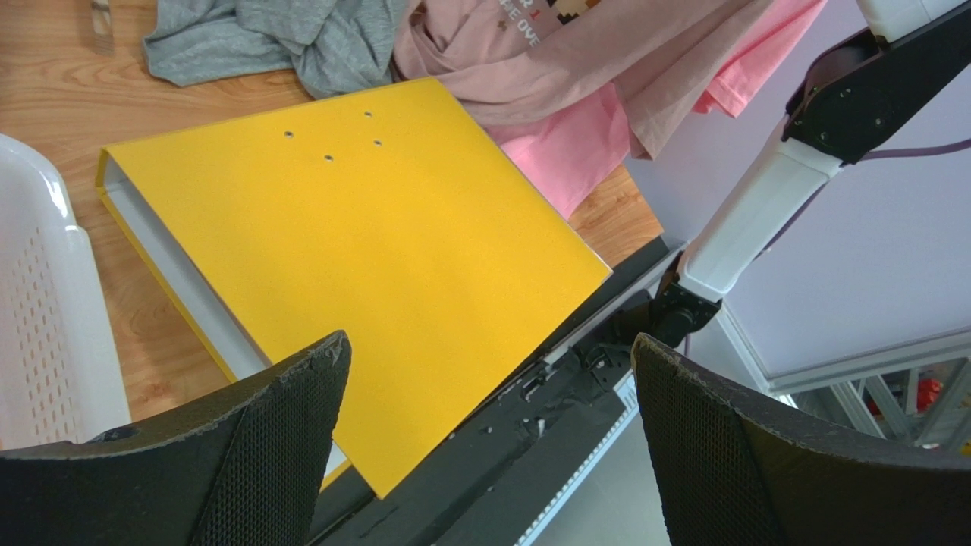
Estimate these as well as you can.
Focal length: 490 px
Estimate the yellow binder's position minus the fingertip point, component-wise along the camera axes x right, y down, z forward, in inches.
(-4.9, -2.5, 8.4)
